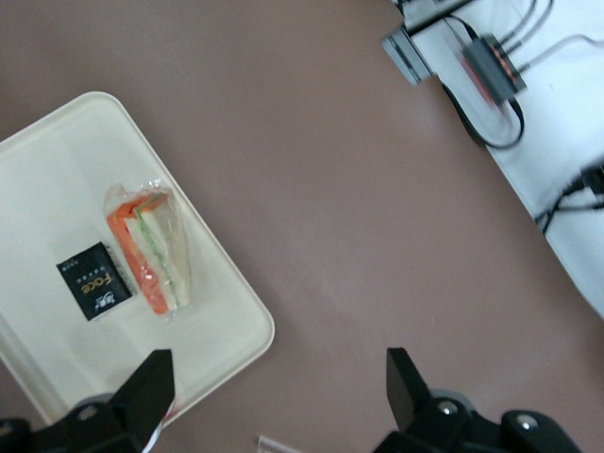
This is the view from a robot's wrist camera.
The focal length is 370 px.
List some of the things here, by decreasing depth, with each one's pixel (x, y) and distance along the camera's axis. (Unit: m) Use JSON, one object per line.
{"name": "black electronic adapter", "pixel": [490, 65], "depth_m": 0.483}
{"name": "white plastic tray", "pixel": [56, 173], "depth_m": 0.432}
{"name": "wrapped sandwich", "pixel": [147, 226], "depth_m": 0.336}

